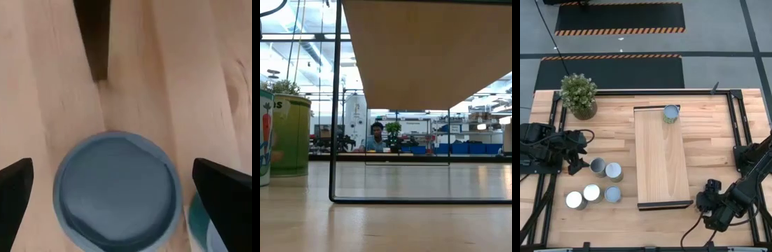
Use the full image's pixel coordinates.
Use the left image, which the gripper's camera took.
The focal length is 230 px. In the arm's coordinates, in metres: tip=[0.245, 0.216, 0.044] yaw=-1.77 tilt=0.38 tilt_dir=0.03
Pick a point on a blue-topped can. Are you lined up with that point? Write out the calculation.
Blue-topped can: at (117, 192)
Spot straight below the gripper: (116, 162)
Offset right in the image ≈ 0.000 m
Offset up in the image ≈ -0.016 m
Image right, in the arm's axes = (cos(yaw), sin(yaw)) = (cos(-1.77), sin(-1.77)) = (-0.198, -0.980)
Image up, in the arm's axes = (-sin(yaw), cos(yaw)) = (0.980, -0.198)
Move = offset right · image right + offset up · image up = 0.000 · (-0.198, -0.980) + (-0.016) · (0.980, -0.198) = (-0.016, 0.003) m
New position = tip + move = (0.245, 0.216) + (-0.016, 0.003) = (0.229, 0.219) m
Length of the move = √((-0.016)² + 0.003²) = 0.016 m
Lined up (within 0.02 m)? 0.016 < 0.02, so yes
